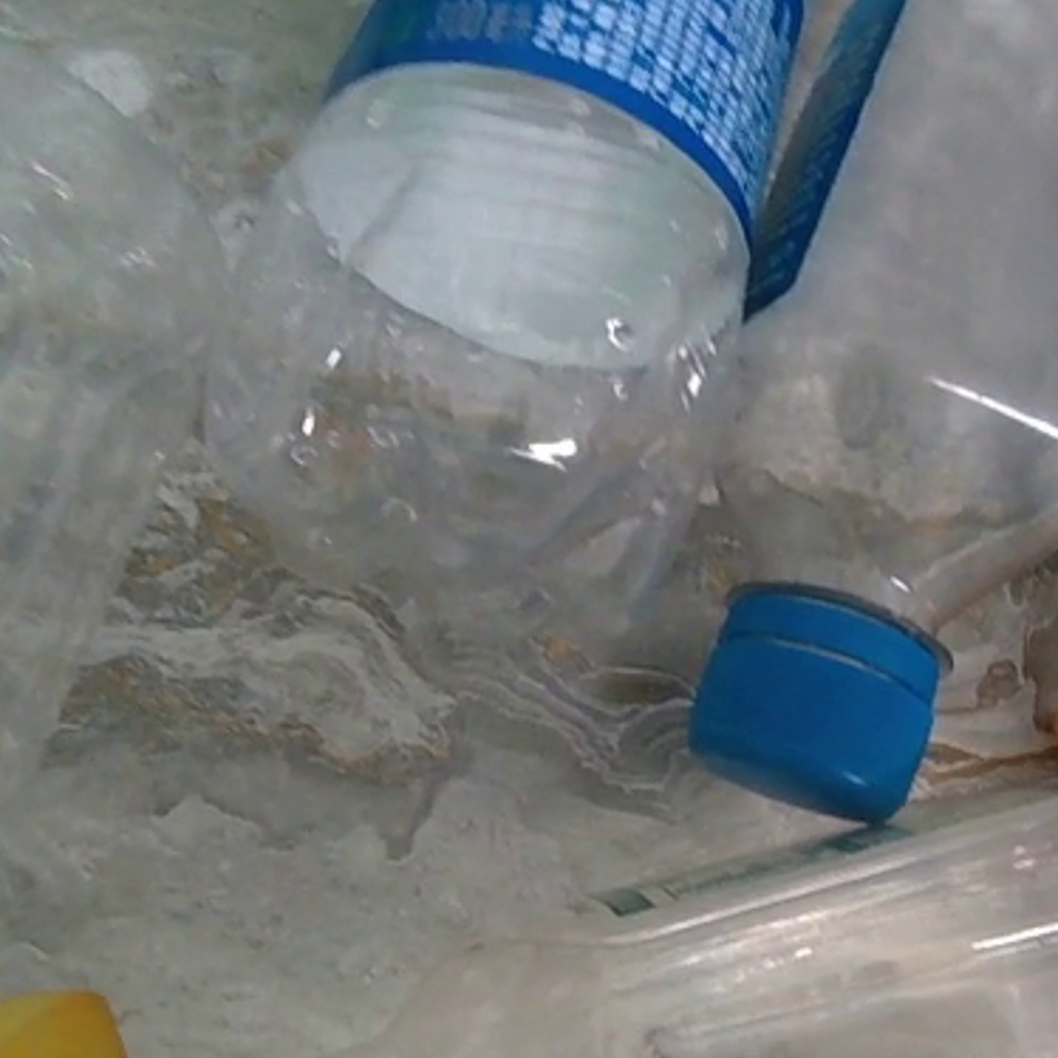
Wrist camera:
Is the gripper opening of 42 millimeters too narrow to fit around the blue cap at column 816, row 702? Yes or no? no
Move the blue cap at column 816, row 702, not the camera: which way, horizontally, gets it centred in the image? left
